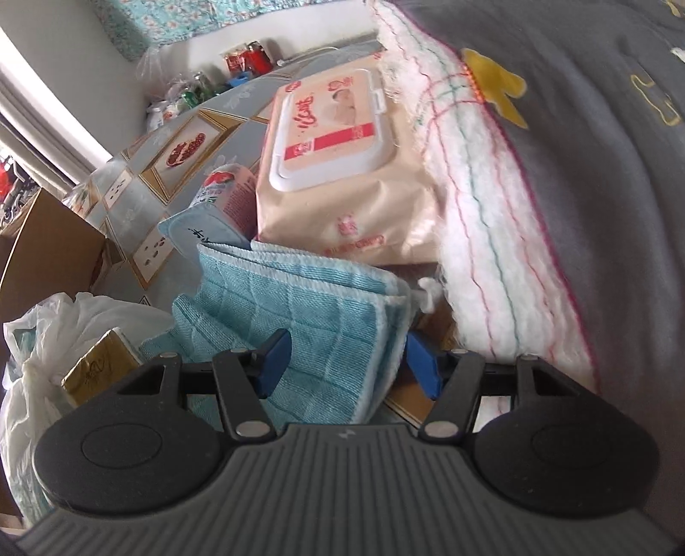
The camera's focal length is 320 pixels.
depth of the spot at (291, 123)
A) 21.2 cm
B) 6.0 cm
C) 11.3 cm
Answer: A
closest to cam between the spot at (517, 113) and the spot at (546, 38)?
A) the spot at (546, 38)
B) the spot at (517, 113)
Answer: B
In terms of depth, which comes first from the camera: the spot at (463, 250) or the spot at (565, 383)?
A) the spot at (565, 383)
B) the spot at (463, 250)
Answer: A
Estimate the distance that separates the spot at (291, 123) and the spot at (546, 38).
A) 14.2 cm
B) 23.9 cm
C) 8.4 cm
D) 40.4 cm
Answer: B
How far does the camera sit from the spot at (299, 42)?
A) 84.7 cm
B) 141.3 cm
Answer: B
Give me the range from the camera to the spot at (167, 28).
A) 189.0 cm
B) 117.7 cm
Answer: B
